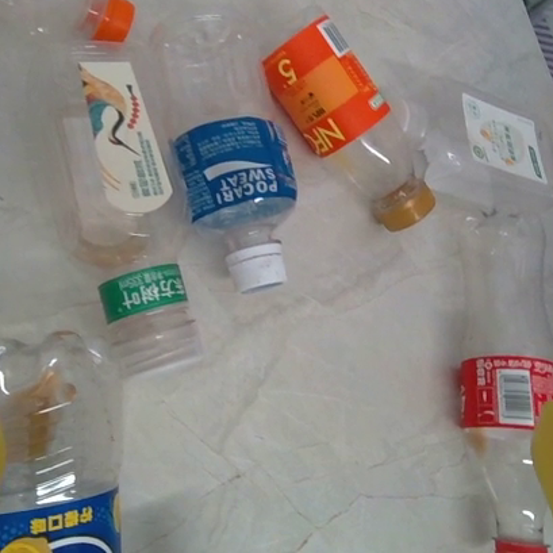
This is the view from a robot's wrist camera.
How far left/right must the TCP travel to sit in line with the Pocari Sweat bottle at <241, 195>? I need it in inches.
left 0.4

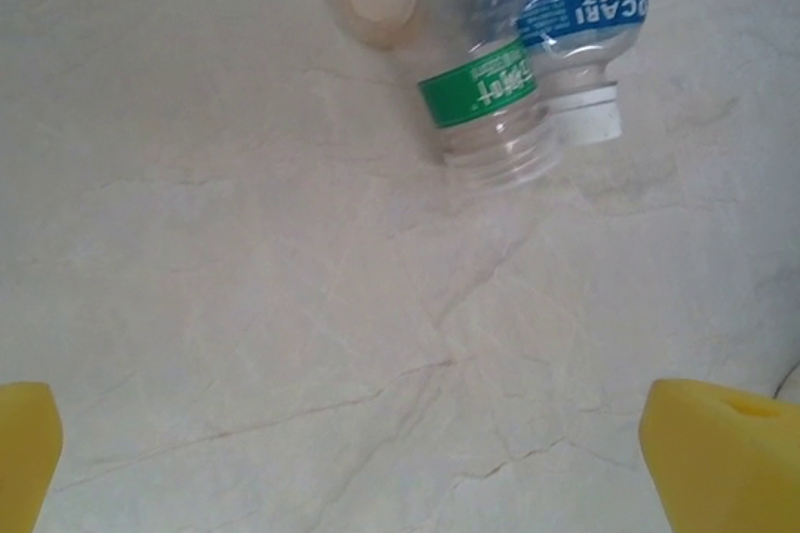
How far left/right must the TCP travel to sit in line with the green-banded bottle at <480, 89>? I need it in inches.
right 1.8

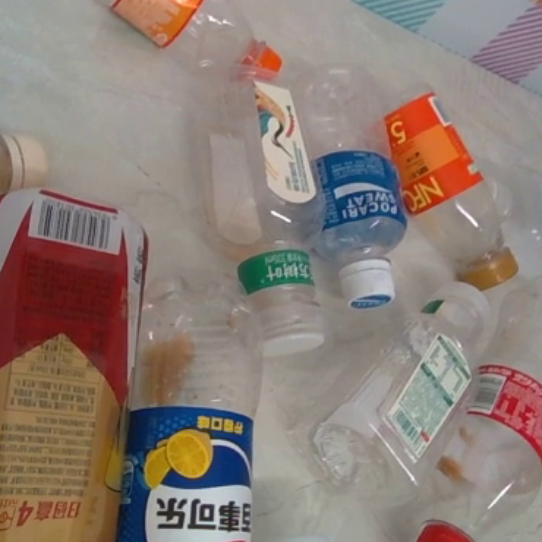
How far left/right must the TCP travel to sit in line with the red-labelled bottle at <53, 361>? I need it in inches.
left 3.0

